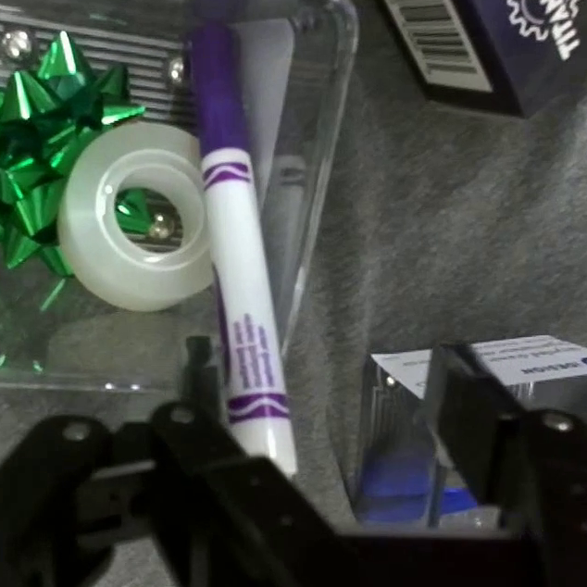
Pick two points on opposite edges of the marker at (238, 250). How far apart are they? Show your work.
Actual span ≈ 1.5 cm
Edges: (210, 255), (265, 247)
Span in pixels = √((265 − 210)² + (255 − 247)²) = 56 px
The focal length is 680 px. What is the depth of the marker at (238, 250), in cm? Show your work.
Distance = focal length × actual span ÷ span in pixels = 680 × 1.5 ÷ 56 = 18.2 cm
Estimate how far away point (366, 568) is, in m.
0.08
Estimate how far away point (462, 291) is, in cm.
27.5
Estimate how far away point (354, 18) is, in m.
0.22
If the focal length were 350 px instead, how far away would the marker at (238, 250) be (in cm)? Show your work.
Distance = focal length × actual span ÷ span in pixels = 350 × 1.5 ÷ 56 = 9.4 cm
